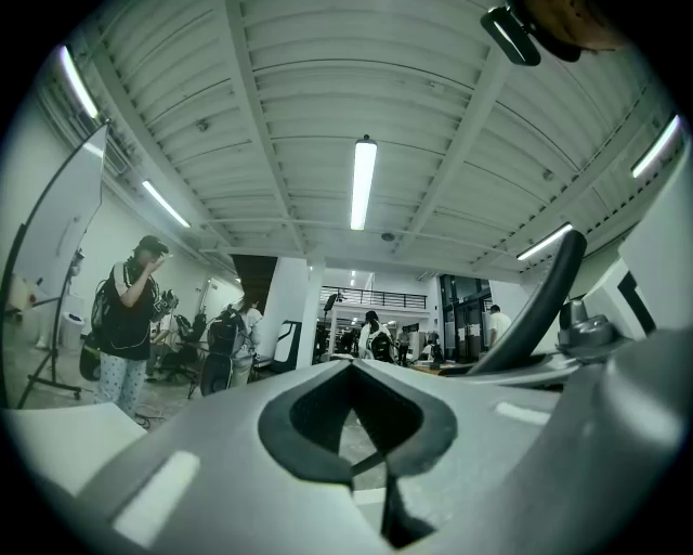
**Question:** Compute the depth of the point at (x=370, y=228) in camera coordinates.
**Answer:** Roughly 245.1cm

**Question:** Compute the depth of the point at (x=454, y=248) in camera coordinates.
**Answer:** Roughly 282.9cm

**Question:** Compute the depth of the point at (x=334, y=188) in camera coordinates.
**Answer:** Roughly 190.8cm

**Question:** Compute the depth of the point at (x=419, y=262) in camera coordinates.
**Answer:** Roughly 309.0cm

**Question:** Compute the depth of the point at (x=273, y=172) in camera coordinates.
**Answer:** Roughly 153.8cm

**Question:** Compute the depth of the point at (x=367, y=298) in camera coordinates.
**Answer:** Roughly 597.4cm

